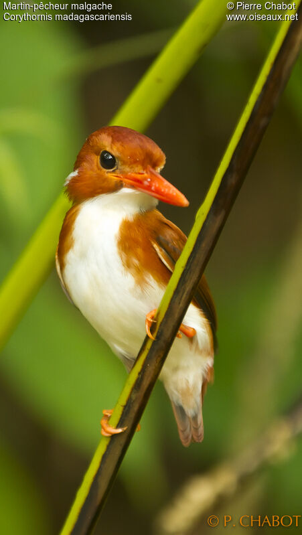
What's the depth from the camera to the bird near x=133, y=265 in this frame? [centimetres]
It's 30.9 centimetres away.
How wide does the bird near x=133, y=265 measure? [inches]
The bird near x=133, y=265: about 1.6 inches.
